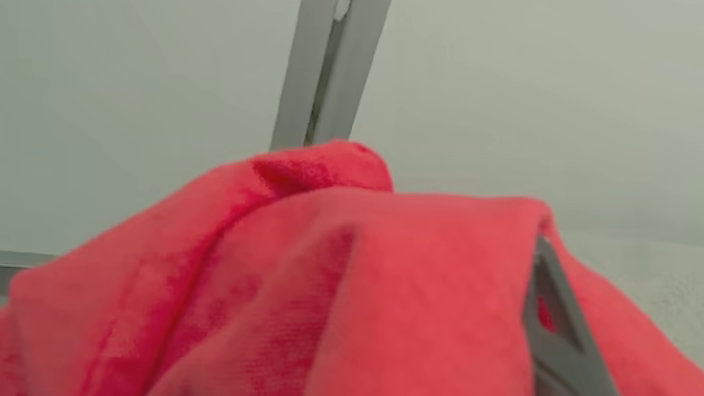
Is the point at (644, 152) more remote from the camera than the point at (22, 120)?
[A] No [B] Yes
[B]
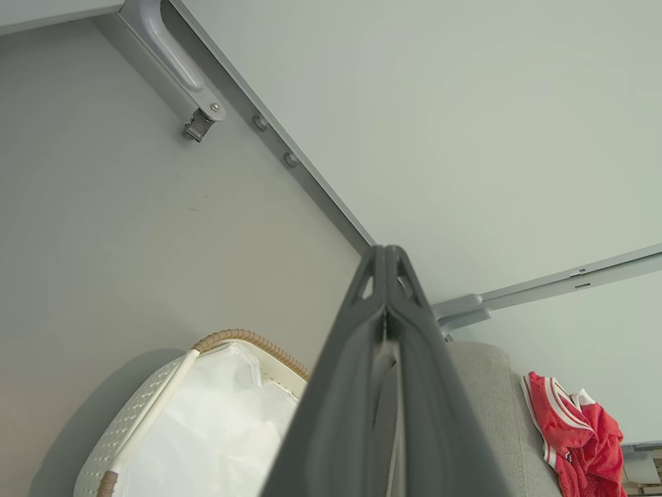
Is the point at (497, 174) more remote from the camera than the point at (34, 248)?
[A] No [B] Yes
[B]
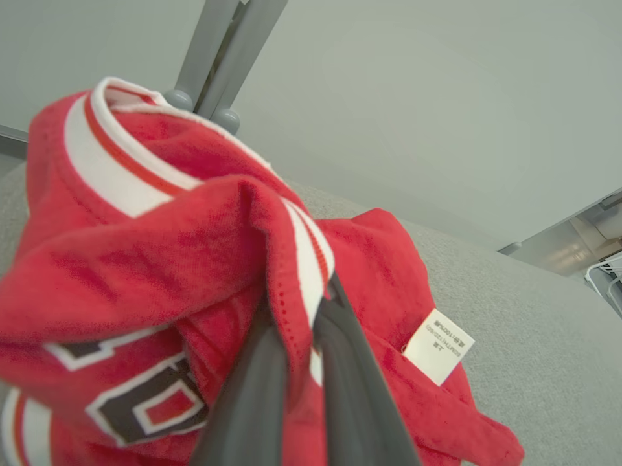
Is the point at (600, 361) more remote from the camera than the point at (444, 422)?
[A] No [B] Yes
[B]
